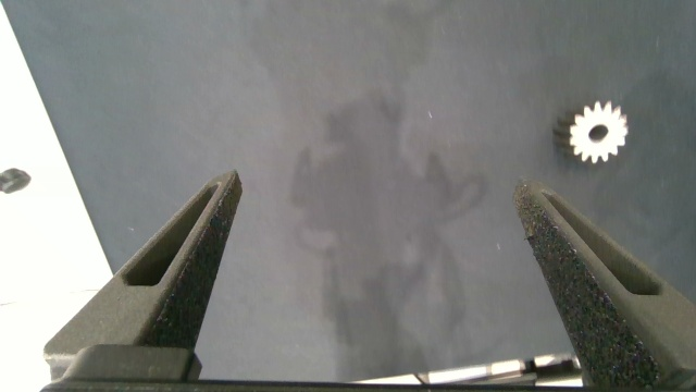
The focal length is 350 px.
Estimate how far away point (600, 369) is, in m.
0.08
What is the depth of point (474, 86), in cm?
28.4
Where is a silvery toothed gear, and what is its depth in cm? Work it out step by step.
Location: (591, 134)
Endpoints: (582, 114), (607, 158)
Size in pixels = √((607 − 582)² + (158 − 114)²) = 51 px
Physical size ≈ 4.0 cm
Distance from the camera = focal length × physical size / size in pixels = 350 × 4.0 / 51 = 27.5 cm
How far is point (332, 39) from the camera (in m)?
0.28
